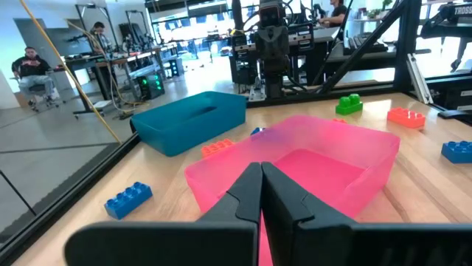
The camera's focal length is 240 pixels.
Input: In the eye-in-hand camera, how far vertically is the blue block at (128, 199) from the gripper's approach line?
Output: Down by 16 cm
Input: Along the line the hand is pointing, how far ahead of the fingertips does the blue block at (128, 199) lie?
Output: ~21 cm
Input: The blue block at (128, 199) — left of the gripper or not? (yes/no)
Output: Yes
